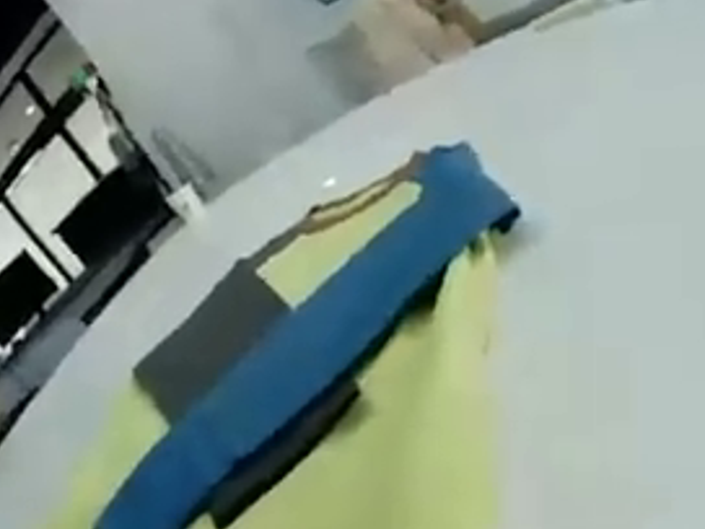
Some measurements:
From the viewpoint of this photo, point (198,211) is 1.31 meters away.
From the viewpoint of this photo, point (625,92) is 0.40 meters away.
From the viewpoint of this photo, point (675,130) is 0.30 meters away.
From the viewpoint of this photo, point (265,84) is 2.81 meters away.
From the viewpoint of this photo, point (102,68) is 2.76 meters away.
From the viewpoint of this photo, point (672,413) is 0.14 meters away.
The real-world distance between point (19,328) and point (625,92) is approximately 3.16 meters.
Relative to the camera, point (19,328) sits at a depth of 2.72 meters.
